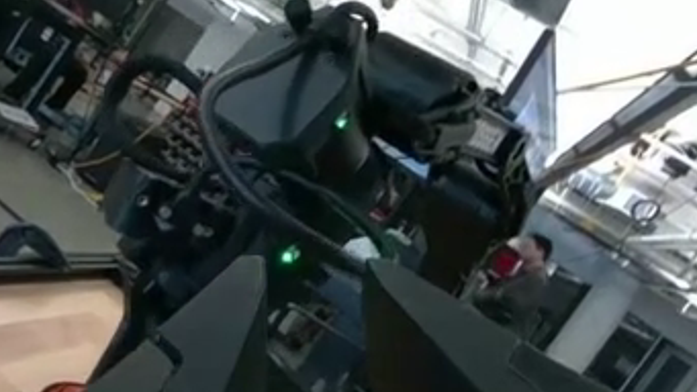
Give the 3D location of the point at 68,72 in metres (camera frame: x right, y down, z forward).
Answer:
(-2.012, -0.888, 4.502)

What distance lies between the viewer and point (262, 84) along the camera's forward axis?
284mm

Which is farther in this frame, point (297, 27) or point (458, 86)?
point (458, 86)

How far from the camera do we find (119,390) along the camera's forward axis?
0.06m

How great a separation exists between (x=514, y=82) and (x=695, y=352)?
170.51 inches

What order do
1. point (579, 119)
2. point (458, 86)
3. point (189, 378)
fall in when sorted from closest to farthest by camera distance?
point (189, 378)
point (458, 86)
point (579, 119)

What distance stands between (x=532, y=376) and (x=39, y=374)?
54.9 cm

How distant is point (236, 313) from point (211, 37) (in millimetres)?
4995

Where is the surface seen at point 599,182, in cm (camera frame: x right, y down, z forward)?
(170.3, -9.8, 482.7)

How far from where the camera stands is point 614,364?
477.9cm

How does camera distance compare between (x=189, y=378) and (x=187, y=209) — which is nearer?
(x=189, y=378)

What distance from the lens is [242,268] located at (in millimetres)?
99

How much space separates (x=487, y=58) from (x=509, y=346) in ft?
15.88

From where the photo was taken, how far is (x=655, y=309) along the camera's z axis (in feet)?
15.77

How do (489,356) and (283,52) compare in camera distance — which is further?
(283,52)

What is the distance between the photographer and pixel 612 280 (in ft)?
15.90

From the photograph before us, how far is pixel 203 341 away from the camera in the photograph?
0.239ft

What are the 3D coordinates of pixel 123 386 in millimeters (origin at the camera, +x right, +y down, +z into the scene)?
(-22, 19, 62)

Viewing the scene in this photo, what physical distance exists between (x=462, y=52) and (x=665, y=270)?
202.0 centimetres

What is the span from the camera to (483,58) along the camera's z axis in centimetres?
473.1

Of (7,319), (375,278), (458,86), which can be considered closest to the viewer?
(375,278)

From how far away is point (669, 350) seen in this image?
4789 millimetres

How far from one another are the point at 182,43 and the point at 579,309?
338.3 cm
